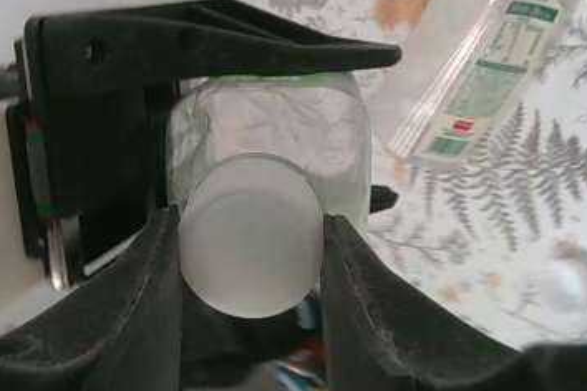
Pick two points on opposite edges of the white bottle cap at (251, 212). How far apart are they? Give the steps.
Physical size ≈ 3.5 cm
Edge pixels: (248, 317), (254, 154)
Size in pixels = sqrt((254 - 248)^2 + (317 - 154)^2) = 163 px
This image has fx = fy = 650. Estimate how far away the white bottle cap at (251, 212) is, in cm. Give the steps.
Distance = focal length * physical size / size in pixels = 650 * 3.5 / 163 = 14.0 cm
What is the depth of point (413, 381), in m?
0.063
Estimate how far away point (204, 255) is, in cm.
13.7
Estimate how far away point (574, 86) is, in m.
0.358
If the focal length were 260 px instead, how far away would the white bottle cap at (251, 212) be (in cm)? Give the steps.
Distance = focal length * physical size / size in pixels = 260 * 3.5 / 163 = 5.6 cm
